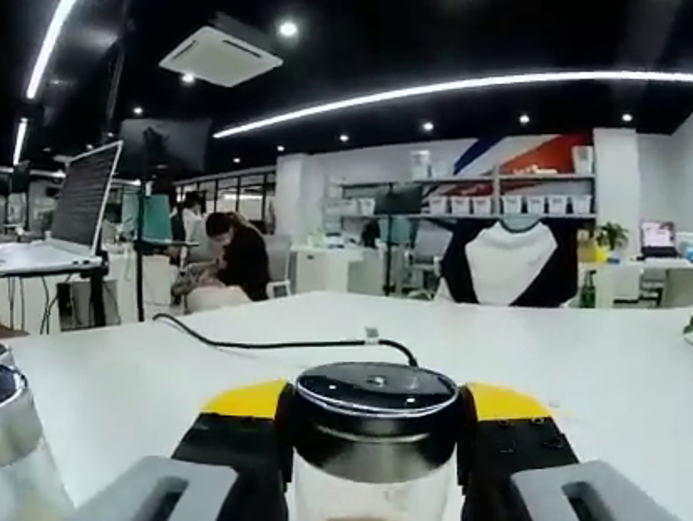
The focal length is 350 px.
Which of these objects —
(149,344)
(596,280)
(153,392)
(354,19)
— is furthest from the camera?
(354,19)

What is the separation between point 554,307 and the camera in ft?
2.711

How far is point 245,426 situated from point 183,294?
8.069ft

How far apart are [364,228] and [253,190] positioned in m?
1.945

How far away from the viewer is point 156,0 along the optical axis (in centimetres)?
208.5

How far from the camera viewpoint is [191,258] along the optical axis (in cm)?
251.7

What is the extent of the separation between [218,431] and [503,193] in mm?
5157

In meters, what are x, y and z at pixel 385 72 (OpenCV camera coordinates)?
(0.437, -2.213, 3.743)

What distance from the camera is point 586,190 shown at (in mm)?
3870

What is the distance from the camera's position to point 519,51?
9.498 ft

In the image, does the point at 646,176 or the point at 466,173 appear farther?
the point at 466,173

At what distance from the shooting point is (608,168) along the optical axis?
365.3cm

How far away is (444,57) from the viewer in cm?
326.6

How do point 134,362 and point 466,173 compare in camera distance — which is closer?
point 134,362

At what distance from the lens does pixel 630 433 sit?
225 mm

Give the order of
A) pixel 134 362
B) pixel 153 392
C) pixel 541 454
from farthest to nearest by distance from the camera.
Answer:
1. pixel 134 362
2. pixel 153 392
3. pixel 541 454

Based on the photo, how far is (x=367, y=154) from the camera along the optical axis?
5.654 meters

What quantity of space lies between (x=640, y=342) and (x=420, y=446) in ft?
2.061

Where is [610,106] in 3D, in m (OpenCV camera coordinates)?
(3.650, -2.079, 3.548)

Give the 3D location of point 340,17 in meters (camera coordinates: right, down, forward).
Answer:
(-0.098, -2.202, 2.677)

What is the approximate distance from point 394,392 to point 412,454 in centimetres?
2.1

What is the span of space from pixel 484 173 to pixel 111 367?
535.0cm
